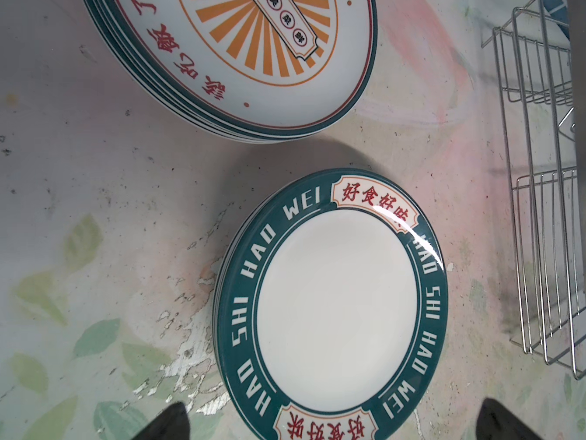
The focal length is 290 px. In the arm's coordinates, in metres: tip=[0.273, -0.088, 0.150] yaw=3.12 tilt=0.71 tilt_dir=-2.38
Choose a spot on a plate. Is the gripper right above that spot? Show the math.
Plate: pixel (332, 296)
Spot straight below the gripper: (240, 332)
Gap right in the picture ≈ 0.083 m
Gap up in the picture ≈ 0.010 m
Picture right, in the arm's axes = (cos(yaw), sin(yaw)) = (cos(3.12), sin(3.12)) = (-1.000, 0.022)
Picture up, in the arm's axes = (-sin(yaw), cos(yaw)) = (-0.022, -1.000)
Move = gap right × picture right + gap up × picture up = 0.083 × (-1.000, 0.022) + 0.010 × (-0.022, -1.000) = (-0.083, -0.008) m
Goal = tip + move = (0.273, -0.088) + (-0.083, -0.008) = (0.190, -0.096) m
Length of the move = √((-0.083)² + (-0.008)²) = 0.083 m
Lined up (within 0.02 m)? 0.083 ≥ 0.02, so no
